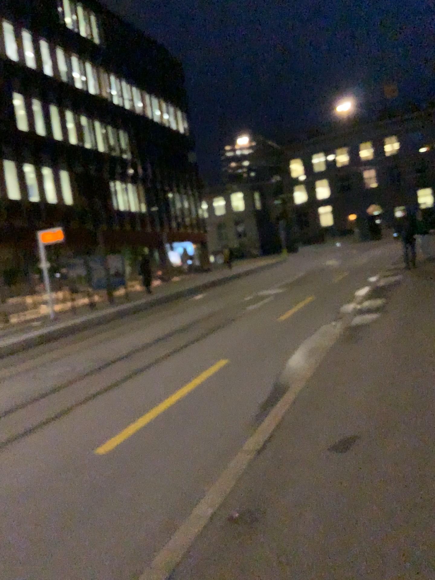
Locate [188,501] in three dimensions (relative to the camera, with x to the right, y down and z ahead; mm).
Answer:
(-187, 1427, 3221)

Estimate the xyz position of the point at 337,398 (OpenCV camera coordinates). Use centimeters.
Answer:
(108, 103, 438)

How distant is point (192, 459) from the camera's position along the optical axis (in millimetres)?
3826

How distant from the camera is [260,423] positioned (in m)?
4.18

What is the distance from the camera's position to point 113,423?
193 inches

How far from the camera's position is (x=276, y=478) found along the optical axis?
10.2ft

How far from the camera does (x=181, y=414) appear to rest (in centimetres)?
490

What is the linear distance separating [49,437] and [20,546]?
1.86 meters

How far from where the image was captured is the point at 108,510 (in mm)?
3256

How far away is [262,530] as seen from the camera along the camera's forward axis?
101 inches

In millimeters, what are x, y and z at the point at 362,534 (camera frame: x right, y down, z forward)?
(716, 1231, 2402)

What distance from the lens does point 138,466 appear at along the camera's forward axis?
12.6ft

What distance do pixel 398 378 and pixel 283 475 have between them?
1.99m

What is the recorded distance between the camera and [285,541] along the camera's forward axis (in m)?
2.44
